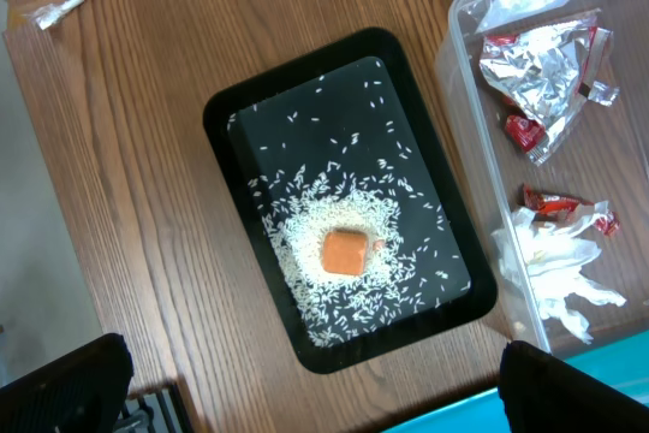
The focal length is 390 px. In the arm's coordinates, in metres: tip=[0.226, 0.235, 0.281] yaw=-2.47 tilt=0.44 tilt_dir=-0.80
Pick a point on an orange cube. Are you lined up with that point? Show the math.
Orange cube: pixel (345, 245)
Where the gripper would land: (327, 249)
Gap right in the image: about 0.016 m
Gap up in the image: about 0.004 m
Image right, in the arm's axes = (cos(yaw), sin(yaw)) = (cos(-2.47), sin(-2.47)) = (-0.783, -0.622)
Image up, in the arm's axes = (-sin(yaw), cos(yaw)) = (0.622, -0.783)
Move = gap right * image right + gap up * image up = 0.016 * (-0.783, -0.622) + 0.004 * (0.622, -0.783) = (-0.010, -0.013) m
New position = tip + move = (0.226, 0.235) + (-0.010, -0.013) = (0.216, 0.222) m
Length of the move = sqrt((-0.010)^2 + (-0.013)^2) = 0.016 m
Lined up (within 0.02 m)? 0.016 < 0.02, so yes
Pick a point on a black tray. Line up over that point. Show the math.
Black tray: pixel (371, 42)
Where the gripper would land: (327, 249)
Gap right in the image: about 0.040 m
Gap up in the image: about 0.195 m
Image right, in the arm's axes = (cos(yaw), sin(yaw)) = (cos(-2.47), sin(-2.47)) = (-0.783, -0.622)
Image up, in the arm's axes = (-sin(yaw), cos(yaw)) = (0.622, -0.783)
Move = gap right * image right + gap up * image up = 0.040 * (-0.783, -0.622) + 0.195 * (0.622, -0.783) = (0.090, -0.178) m
New position = tip + move = (0.226, 0.235) + (0.090, -0.178) = (0.316, 0.057) m
Length of the move = sqrt(0.090^2 + (-0.178)^2) = 0.199 m
Already lined up (within 0.02 m)? 0.199 >= 0.02, so no
